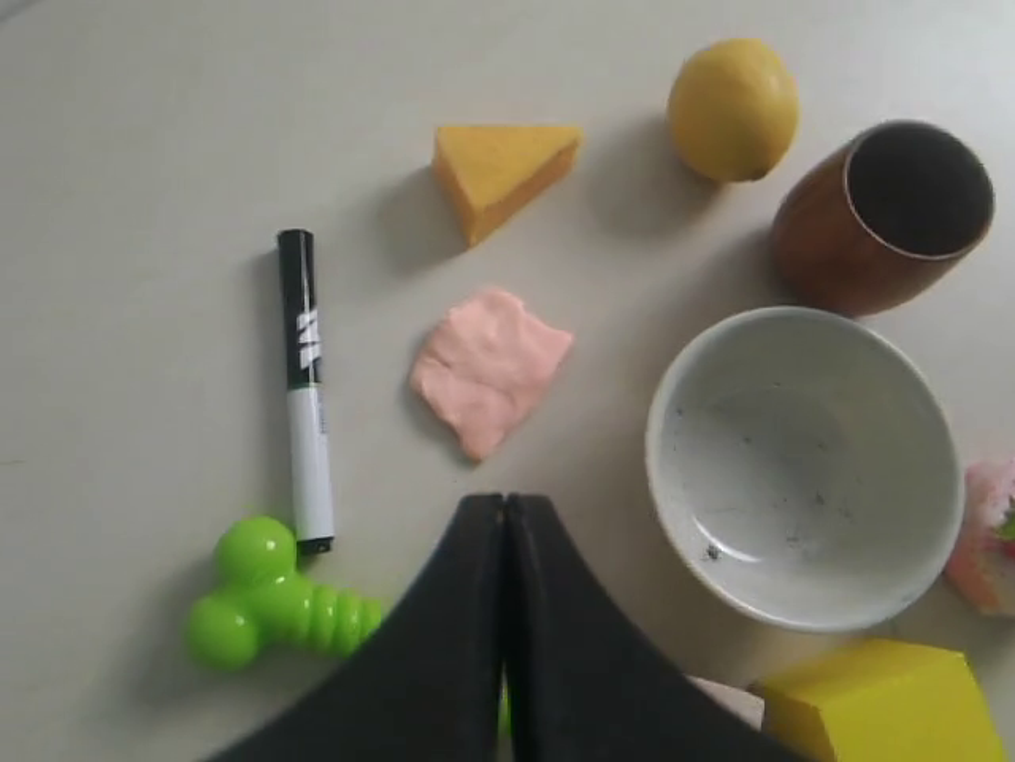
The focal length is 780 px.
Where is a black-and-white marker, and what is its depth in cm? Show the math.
Location: (308, 435)
Endpoints: (295, 231), (316, 553)
Span in pixels = sqrt((316 - 295)**2 + (553 - 231)**2) = 323 px
Physical span ~ 14.4 cm
Distance from the camera = focal length * physical span / span in pixels = 780 * 14.4 / 323 = 34.8 cm
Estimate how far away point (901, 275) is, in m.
0.329
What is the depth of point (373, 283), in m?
0.372
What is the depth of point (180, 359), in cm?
35.3
